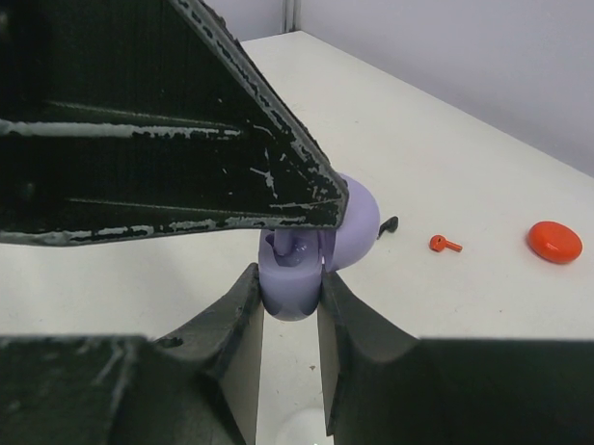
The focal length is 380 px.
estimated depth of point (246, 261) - 351 mm
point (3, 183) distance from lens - 69 mm
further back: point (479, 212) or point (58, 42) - Point (479, 212)
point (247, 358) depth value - 89 mm
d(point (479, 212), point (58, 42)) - 439 mm
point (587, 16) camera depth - 453 mm
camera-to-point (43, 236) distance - 74 mm
